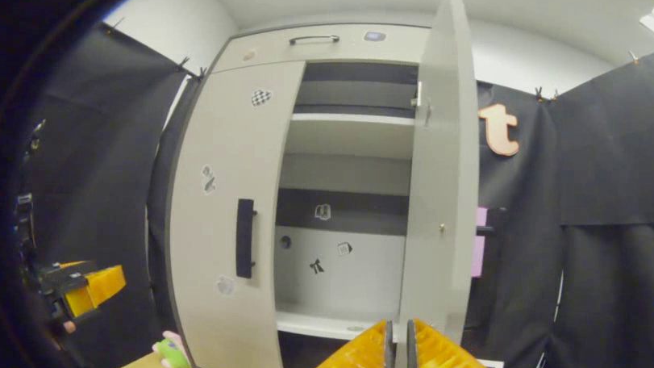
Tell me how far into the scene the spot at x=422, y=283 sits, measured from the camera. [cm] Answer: 23.7
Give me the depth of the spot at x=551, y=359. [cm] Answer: 56.3
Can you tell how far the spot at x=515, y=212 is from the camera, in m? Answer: 0.817
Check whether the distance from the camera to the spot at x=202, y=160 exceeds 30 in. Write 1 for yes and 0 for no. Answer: 0
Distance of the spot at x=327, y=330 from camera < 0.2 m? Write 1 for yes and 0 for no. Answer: 0
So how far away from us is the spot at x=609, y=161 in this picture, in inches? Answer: 19.9
